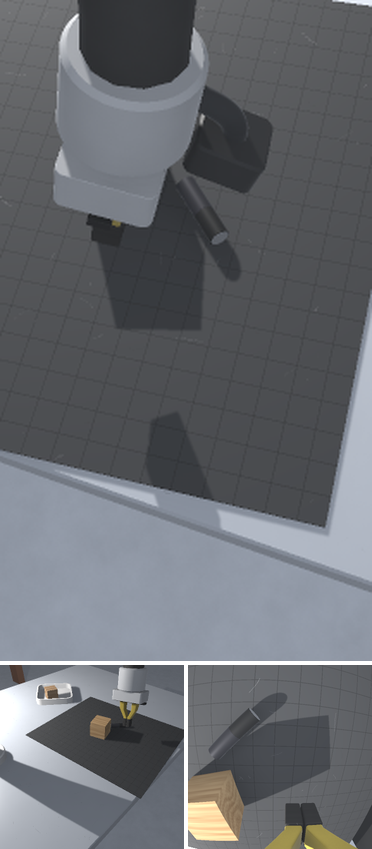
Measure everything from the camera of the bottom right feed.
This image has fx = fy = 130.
Exercise: find the lateral displacement from the fingertips to the battery.
A) 2.0 in to the left B) 2.0 in to the right
Answer: A
Give the up/down error between the gripper's forward axis and the battery, measured in the wrist camera view.
A) 2.2 in up B) 2.2 in down
Answer: A
How far in front of the end effector tip, along its axis, is the battery?
Answer: 0.7 in
